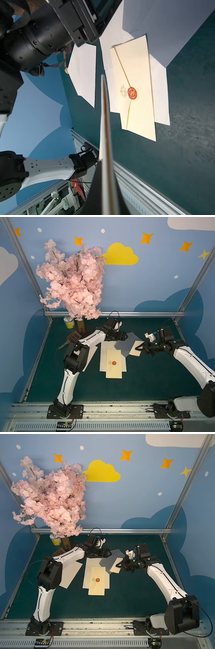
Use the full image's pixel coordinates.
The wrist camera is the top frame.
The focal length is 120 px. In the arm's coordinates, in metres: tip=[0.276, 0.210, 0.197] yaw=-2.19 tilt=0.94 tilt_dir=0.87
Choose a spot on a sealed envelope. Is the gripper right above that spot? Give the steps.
Sealed envelope: at (134, 74)
Where the gripper would land: (196, 105)
Offset right in the image ≈ -0.129 m
Offset up in the image ≈ 0.026 m
Image right, in the arm's axes = (cos(yaw), sin(yaw)) = (cos(-2.19), sin(-2.19)) = (-0.580, -0.814)
Image up, in the arm's axes = (-sin(yaw), cos(yaw)) = (0.814, -0.580)
Move = offset right * image right + offset up * image up = -0.129 * (-0.580, -0.814) + 0.026 * (0.814, -0.580) = (0.096, 0.090) m
New position = tip + move = (0.276, 0.210) + (0.096, 0.090) = (0.372, 0.300) m
Length of the move = sqrt(0.096^2 + 0.090^2) = 0.132 m
Lined up (within 0.02 m)? 0.132 >= 0.02, so no
